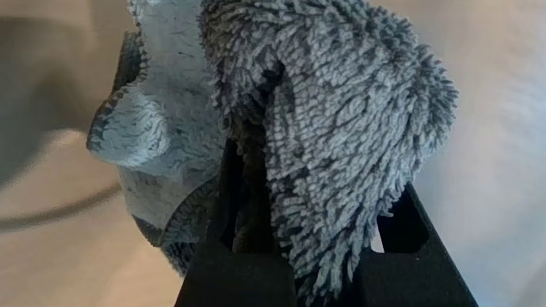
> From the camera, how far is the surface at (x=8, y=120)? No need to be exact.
232 millimeters
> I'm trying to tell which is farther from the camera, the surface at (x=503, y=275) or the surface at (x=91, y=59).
the surface at (x=503, y=275)
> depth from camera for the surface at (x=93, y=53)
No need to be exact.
243 millimeters
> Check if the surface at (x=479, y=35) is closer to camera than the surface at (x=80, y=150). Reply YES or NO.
NO
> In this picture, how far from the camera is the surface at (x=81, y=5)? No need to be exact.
227 millimeters
